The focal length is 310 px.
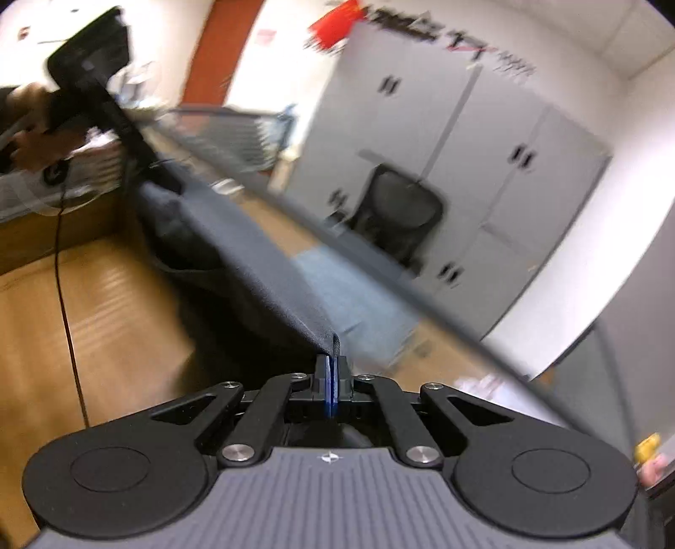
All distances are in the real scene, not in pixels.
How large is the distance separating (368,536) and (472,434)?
0.036m

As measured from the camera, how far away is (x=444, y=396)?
84 mm

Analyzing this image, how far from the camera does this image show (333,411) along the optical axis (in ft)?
0.318

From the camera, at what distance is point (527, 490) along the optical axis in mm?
40

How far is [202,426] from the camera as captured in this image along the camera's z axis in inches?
2.52

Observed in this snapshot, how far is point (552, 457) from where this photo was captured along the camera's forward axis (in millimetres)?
47

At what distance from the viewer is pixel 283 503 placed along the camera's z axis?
0.044 m

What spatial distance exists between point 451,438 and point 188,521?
61 mm

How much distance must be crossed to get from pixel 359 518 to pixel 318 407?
0.054 metres

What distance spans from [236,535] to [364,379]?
7.4 cm

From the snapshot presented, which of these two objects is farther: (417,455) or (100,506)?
(417,455)

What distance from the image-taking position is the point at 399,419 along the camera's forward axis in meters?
0.071

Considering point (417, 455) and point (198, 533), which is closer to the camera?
point (198, 533)

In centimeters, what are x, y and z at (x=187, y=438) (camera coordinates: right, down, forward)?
(-3.1, 3.3, 5.8)

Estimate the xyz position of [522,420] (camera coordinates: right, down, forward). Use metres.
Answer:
(0.047, 0.033, 0.063)

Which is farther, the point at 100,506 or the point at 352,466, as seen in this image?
the point at 352,466

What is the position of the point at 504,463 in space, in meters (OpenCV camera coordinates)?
(0.034, 0.035, 0.049)

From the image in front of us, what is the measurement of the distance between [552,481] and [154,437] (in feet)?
0.270

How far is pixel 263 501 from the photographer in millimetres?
44

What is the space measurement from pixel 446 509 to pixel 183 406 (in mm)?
68

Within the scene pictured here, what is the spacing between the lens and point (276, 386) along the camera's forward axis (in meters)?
0.093
